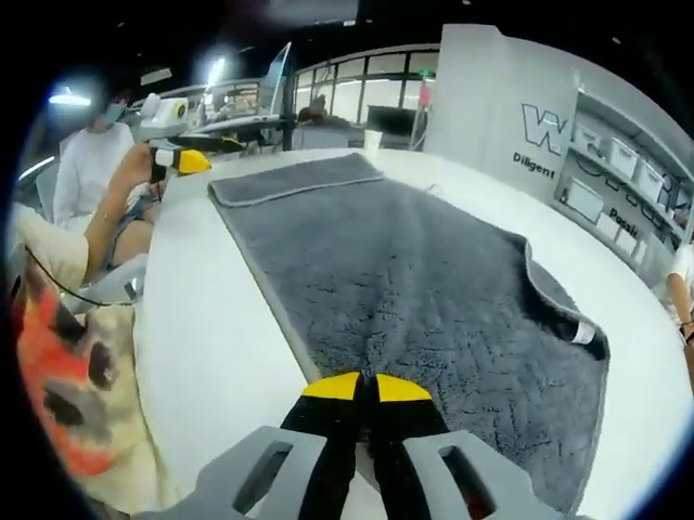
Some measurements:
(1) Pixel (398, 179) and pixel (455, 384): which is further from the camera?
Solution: pixel (398, 179)
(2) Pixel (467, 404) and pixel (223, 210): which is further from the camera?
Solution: pixel (223, 210)
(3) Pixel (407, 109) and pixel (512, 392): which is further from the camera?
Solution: pixel (407, 109)
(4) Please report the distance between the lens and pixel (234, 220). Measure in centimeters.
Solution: 24.9
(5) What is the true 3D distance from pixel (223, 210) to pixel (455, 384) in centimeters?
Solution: 32.7
